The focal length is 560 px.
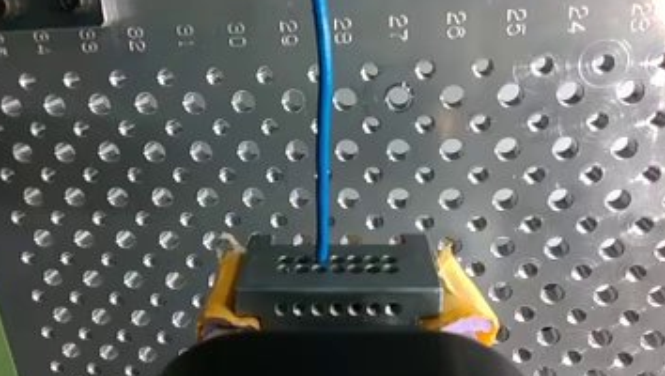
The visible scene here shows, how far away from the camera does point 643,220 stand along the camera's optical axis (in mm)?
214

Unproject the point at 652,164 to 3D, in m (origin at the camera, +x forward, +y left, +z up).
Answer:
(0.206, -0.115, 0.008)

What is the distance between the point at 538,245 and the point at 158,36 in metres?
0.168

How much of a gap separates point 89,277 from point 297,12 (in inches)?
6.10

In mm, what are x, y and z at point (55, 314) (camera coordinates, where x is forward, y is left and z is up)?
(272, 133, -61)

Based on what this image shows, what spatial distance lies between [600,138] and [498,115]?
0.120 ft

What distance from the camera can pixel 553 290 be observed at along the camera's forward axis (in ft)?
0.761

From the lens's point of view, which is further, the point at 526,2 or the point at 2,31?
the point at 2,31

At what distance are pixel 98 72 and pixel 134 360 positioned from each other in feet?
0.452

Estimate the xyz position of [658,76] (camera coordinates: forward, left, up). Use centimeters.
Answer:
(19.5, -11.1, 3.8)

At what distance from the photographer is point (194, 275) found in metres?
0.251

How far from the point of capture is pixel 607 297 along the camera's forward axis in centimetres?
22.8

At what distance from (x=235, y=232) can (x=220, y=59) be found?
2.85 inches

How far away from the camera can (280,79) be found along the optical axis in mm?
215

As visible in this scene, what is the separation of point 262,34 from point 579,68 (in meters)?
0.114

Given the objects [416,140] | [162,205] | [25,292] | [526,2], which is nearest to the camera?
[526,2]

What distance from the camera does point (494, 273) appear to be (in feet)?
0.752

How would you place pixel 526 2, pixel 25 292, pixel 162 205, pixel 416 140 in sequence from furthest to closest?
pixel 25 292 > pixel 162 205 > pixel 416 140 > pixel 526 2

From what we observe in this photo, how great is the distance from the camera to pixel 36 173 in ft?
0.804

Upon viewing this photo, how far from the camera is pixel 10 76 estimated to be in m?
0.231

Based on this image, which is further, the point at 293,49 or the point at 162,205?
the point at 162,205

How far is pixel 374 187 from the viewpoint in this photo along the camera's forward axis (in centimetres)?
22.4

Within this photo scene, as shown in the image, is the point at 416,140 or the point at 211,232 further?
the point at 211,232
